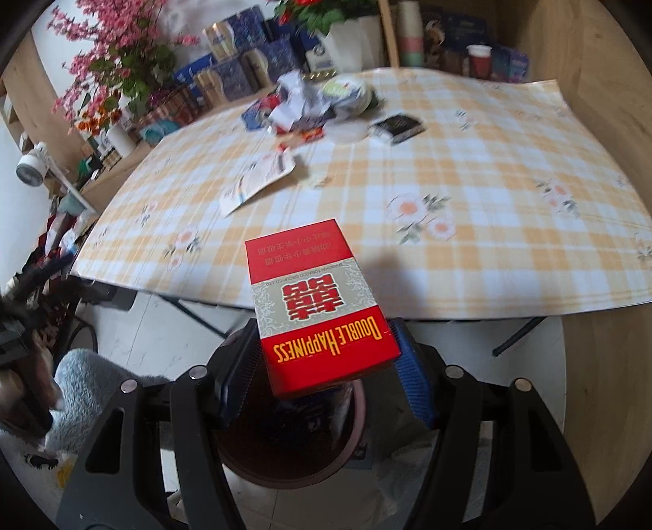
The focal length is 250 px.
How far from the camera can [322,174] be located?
29.1cm

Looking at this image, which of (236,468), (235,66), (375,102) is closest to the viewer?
(236,468)

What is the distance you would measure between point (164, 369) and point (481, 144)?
1.093 meters

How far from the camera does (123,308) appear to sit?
0.920m

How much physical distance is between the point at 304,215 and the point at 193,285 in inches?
5.59

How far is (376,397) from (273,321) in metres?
0.579

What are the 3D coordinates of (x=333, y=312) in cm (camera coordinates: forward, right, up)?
(10.8, 0.3, -2.3)

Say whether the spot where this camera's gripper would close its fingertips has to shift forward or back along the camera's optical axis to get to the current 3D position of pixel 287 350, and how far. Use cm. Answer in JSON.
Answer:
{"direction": "back", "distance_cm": 3.1}

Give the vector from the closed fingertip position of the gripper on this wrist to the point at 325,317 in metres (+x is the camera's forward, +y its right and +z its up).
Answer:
(-0.022, -0.002, 0.012)

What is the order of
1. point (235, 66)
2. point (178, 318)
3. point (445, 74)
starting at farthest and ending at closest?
point (178, 318) > point (235, 66) > point (445, 74)

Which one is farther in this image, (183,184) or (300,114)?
(183,184)

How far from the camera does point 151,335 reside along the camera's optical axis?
829mm

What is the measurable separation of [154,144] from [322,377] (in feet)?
3.481

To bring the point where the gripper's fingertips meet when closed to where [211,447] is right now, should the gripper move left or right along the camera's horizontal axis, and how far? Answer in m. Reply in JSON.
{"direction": "left", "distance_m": 0.031}

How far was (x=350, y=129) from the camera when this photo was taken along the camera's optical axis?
1.081ft

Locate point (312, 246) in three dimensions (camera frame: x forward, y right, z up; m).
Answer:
(0.134, -0.007, 0.008)

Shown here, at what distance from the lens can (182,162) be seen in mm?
450

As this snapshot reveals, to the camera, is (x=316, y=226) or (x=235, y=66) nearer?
(x=316, y=226)

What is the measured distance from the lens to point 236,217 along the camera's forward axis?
28.5 cm

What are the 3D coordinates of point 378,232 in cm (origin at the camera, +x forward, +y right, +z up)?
(22.5, 4.7, 2.7)

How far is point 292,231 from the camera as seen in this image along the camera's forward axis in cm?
14.3

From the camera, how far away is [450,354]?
22.76 inches

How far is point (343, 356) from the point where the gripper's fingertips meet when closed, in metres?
0.034

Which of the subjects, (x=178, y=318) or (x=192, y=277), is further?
(x=178, y=318)

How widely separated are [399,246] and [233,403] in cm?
17.9

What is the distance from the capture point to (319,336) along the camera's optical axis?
0.102 metres

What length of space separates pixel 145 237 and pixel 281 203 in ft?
0.810
